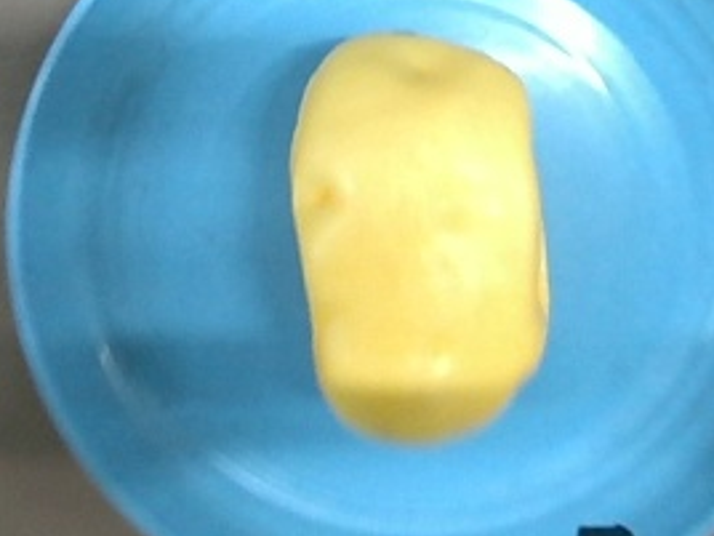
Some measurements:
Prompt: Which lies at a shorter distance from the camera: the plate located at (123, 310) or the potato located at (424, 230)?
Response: The potato

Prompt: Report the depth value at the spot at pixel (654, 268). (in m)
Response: 0.256 m

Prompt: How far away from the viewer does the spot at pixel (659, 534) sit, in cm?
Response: 25.9 cm

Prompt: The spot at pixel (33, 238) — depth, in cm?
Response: 24.6 cm

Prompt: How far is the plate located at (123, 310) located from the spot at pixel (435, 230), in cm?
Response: 9.0 cm

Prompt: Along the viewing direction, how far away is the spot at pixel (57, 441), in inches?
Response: 11.0 in

